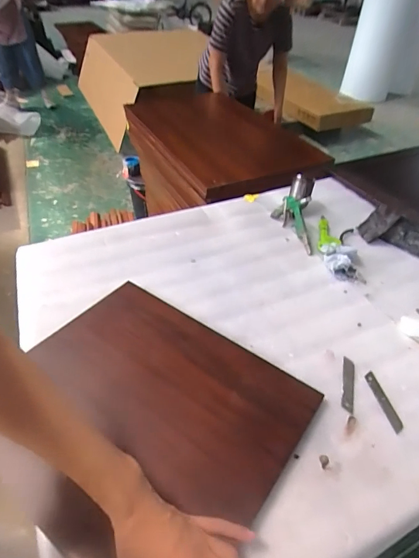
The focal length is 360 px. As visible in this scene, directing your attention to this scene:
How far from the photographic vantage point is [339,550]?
0.418 meters

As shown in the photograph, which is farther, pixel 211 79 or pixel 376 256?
pixel 211 79

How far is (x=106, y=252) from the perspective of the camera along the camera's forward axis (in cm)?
84.6

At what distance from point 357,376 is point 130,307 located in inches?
16.30

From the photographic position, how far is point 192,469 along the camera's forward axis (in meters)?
0.474

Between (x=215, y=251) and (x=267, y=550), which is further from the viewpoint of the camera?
(x=215, y=251)

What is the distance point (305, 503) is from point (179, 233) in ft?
2.029

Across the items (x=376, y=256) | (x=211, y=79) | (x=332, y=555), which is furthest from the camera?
(x=211, y=79)

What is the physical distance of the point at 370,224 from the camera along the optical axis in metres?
0.844

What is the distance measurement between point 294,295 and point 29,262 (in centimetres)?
59.5

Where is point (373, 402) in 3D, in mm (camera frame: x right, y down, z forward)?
(253, 190, 559)

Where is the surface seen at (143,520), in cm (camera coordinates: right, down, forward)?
(-6.6, 24.2, 36.4)

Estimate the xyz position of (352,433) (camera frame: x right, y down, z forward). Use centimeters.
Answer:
(20.5, 22.2, 52.2)

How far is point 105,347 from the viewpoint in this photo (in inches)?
24.89

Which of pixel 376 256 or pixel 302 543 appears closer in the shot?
pixel 302 543

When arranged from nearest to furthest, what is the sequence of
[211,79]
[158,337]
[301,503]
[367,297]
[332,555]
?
[332,555], [301,503], [158,337], [367,297], [211,79]

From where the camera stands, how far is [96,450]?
36.7cm

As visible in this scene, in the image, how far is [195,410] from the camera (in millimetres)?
540

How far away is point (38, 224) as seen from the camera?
2.663m

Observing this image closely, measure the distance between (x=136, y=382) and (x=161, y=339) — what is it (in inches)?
3.46

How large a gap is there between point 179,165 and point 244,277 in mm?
961

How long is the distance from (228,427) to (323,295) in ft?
1.127

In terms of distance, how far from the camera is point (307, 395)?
1.799 ft
